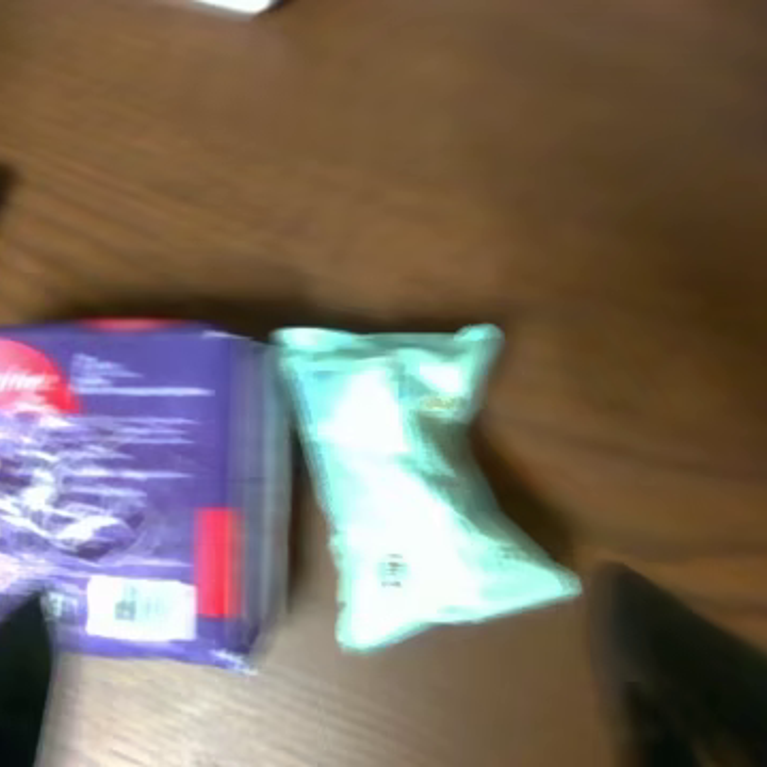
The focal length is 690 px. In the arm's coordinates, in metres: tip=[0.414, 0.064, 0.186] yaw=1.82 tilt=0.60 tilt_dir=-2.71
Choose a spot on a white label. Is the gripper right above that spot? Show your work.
White label: at (139, 610)
Spot straight below the gripper: (368, 546)
Offset right in the image ≈ -0.077 m
Offset up in the image ≈ -0.021 m
Image right, in the arm's axes = (cos(yaw), sin(yaw)) = (cos(1.82), sin(1.82)) = (-0.247, 0.969)
Image up, in the arm's axes = (-sin(yaw), cos(yaw)) = (-0.969, -0.247)
Move = offset right × image right + offset up × image up = -0.077 × (-0.247, 0.969) + (-0.021) × (-0.969, -0.247) = (0.039, -0.069) m
New position = tip + move = (0.414, 0.064) + (0.039, -0.069) = (0.453, -0.005) m
Distance to move = √(0.039² + (-0.069)²) = 0.079 m
Lined up (within 0.02 m)? 0.079 ≥ 0.02, so no
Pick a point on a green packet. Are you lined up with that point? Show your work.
Green packet: at (437, 561)
Spot straight below the gripper: (368, 546)
Offset right in the image ≈ 0.025 m
Offset up in the image ≈ -0.004 m
Image right, in the arm's axes = (cos(yaw), sin(yaw)) = (cos(1.82), sin(1.82)) = (-0.247, 0.969)
Image up, in the arm's axes = (-sin(yaw), cos(yaw)) = (-0.969, -0.247)
Move = offset right × image right + offset up × image up = 0.025 × (-0.247, 0.969) + (-0.004) × (-0.969, -0.247) = (-0.002, 0.025) m
New position = tip + move = (0.414, 0.064) + (-0.002, 0.025) = (0.412, 0.089) m
Distance to move = √((-0.002)² + 0.025²) = 0.025 m
Lined up (within 0.02 m)? 0.025 ≥ 0.02, so no
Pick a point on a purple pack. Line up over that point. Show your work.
Purple pack: at (107, 482)
Spot straight below the gripper: (368, 546)
Offset right in the image ≈ -0.088 m
Offset up in the image ≈ 0.022 m
Image right, in the arm's axes = (cos(yaw), sin(yaw)) = (cos(1.82), sin(1.82)) = (-0.247, 0.969)
Image up, in the arm's axes = (-sin(yaw), cos(yaw)) = (-0.969, -0.247)
Move = offset right × image right + offset up × image up = -0.088 × (-0.247, 0.969) + 0.022 × (-0.969, -0.247) = (0.000, -0.091) m
New position = tip + move = (0.414, 0.064) + (0.000, -0.091) = (0.414, -0.027) m
Distance to move = √(0.000² + (-0.091)²) = 0.091 m
Lined up to begin with (within 0.02 m)? 0.091 ≥ 0.02, so no
